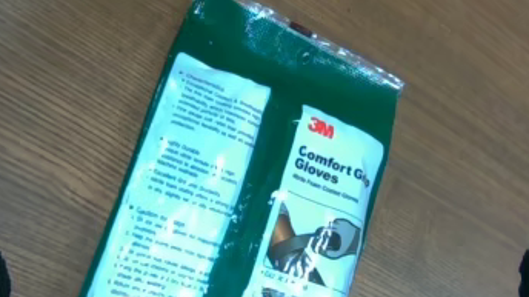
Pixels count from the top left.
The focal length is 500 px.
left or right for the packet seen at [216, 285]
The packet? left.

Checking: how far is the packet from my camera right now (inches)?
Around 9.0 inches.

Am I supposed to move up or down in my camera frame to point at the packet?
Down from the camera's view.

